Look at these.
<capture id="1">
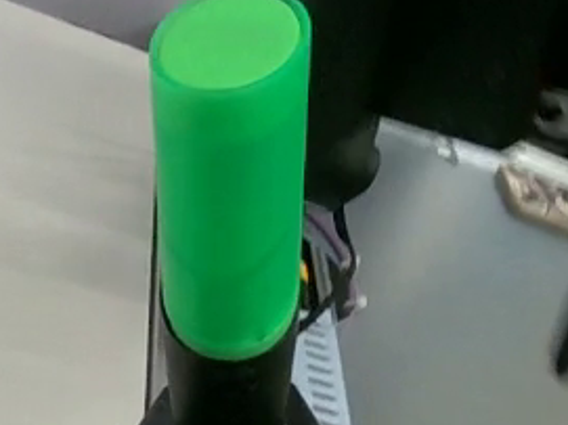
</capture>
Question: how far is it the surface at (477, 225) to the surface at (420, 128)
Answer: 57.2cm.

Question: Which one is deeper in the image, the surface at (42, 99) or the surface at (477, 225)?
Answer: The surface at (477, 225).

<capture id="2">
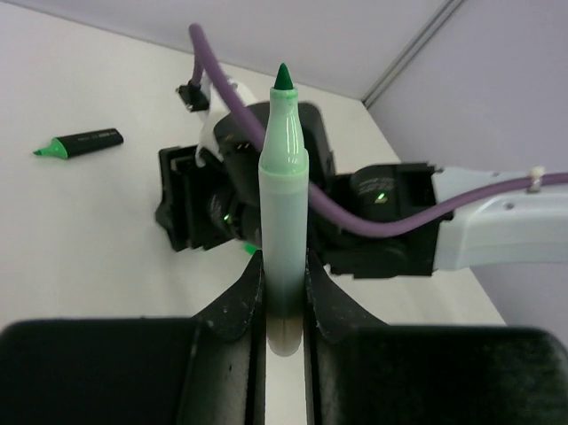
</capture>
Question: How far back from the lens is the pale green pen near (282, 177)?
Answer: 9.2cm.

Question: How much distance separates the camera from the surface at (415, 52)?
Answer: 88.5cm.

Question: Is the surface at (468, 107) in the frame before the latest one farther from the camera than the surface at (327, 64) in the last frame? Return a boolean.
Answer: False

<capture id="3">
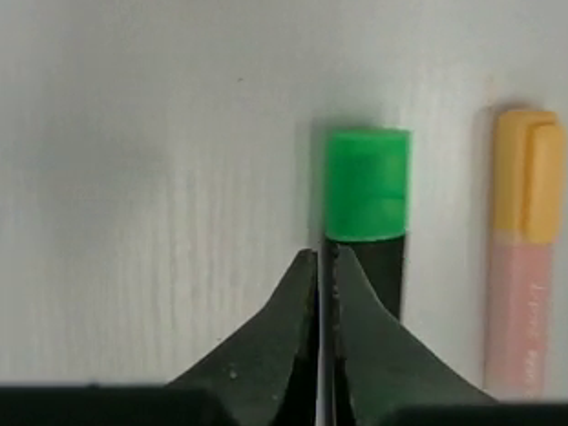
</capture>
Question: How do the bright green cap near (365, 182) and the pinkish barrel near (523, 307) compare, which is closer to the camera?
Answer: The bright green cap.

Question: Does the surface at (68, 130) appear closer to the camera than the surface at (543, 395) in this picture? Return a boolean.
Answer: True

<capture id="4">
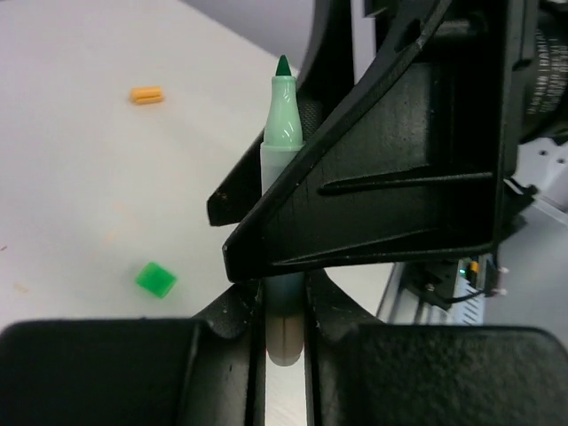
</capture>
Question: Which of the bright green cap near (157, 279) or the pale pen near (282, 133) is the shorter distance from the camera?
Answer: The pale pen.

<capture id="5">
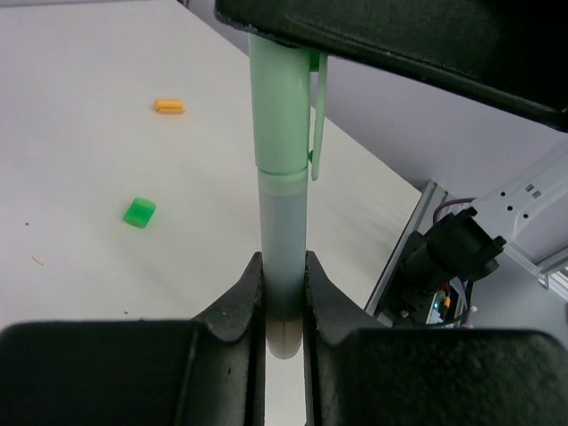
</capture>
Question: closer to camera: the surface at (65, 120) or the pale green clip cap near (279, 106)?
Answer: The pale green clip cap near (279, 106).

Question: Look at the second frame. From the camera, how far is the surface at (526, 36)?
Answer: 70.3cm.

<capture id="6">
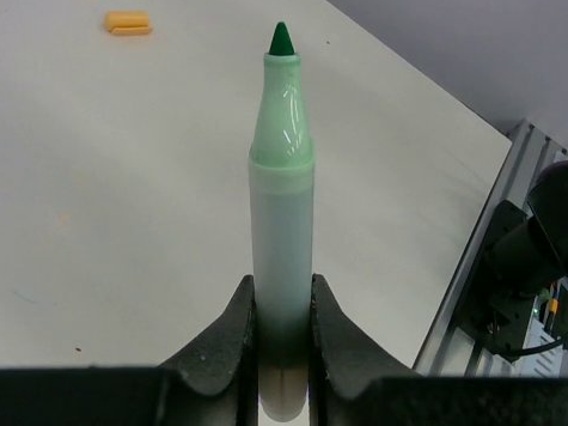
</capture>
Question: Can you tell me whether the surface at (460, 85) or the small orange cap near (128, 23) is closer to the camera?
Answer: The small orange cap near (128, 23).

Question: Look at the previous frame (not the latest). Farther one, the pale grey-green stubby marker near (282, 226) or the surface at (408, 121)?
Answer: The surface at (408, 121).

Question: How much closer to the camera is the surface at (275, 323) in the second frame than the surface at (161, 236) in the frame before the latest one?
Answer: 29.0cm.

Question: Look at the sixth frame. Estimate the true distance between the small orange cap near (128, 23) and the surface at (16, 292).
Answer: 29.4cm.

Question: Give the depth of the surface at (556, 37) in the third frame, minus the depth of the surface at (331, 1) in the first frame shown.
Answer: 7.0cm.

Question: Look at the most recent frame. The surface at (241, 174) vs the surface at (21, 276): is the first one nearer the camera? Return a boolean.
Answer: False

